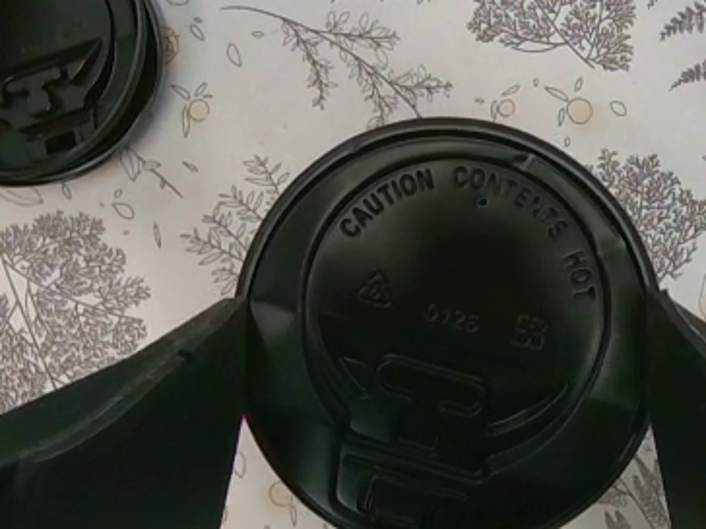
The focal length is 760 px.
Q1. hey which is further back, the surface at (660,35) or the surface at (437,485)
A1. My answer is the surface at (660,35).

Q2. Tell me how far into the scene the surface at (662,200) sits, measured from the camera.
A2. Estimated at 25.3 cm.

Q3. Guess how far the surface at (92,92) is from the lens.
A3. Its depth is about 26.7 cm.

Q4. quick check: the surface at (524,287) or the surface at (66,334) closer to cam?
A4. The surface at (524,287) is closest.

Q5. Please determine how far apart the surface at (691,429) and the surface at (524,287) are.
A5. approx 4.3 cm

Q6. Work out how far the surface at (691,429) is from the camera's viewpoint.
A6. It's 10.6 cm away.

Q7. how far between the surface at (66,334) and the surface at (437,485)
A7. I'd say 18.2 cm.

